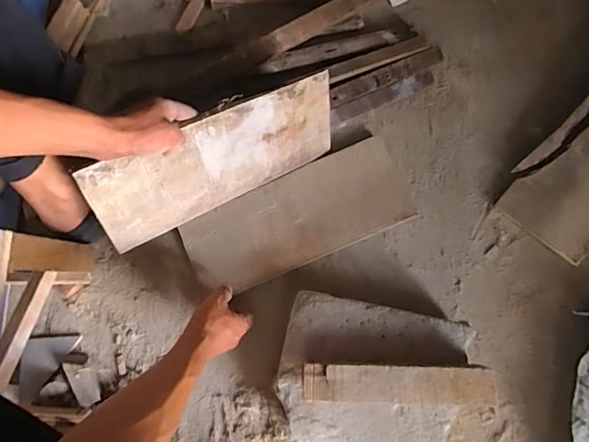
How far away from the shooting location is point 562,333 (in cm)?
65.7

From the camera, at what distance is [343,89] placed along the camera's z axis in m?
0.725

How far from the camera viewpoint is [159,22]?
773 mm

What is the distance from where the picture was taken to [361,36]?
745 millimetres

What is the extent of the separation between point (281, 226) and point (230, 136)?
170 mm

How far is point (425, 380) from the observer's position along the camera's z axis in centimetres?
54.8

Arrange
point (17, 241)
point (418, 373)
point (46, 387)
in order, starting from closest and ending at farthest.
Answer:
point (17, 241)
point (418, 373)
point (46, 387)

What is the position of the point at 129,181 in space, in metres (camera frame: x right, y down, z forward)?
(-0.202, -0.049, 0.542)

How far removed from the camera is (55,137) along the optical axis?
1.360 feet

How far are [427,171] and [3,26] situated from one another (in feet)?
1.943

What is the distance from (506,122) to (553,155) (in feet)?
0.302

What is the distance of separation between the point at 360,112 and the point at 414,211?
183mm

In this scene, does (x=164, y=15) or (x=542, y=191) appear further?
(x=164, y=15)

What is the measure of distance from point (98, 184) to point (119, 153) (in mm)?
71

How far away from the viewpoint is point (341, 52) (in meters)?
0.735

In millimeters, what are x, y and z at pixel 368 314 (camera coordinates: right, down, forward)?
(102, 130, 611)

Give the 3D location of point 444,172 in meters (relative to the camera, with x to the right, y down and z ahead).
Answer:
(0.247, -0.080, 0.723)

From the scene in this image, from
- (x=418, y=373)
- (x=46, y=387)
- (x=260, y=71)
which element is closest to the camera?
(x=418, y=373)

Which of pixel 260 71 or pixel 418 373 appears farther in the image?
pixel 260 71

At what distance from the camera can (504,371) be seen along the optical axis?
0.665 metres

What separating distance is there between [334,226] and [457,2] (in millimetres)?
472

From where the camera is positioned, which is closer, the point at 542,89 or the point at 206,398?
the point at 206,398

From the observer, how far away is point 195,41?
73.9cm
